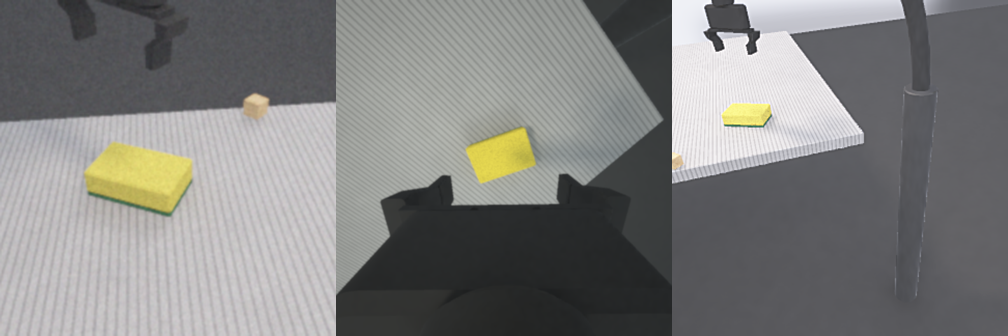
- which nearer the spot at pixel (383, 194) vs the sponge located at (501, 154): the sponge located at (501, 154)
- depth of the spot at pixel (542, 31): 0.249 meters
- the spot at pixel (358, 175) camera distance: 0.313 meters
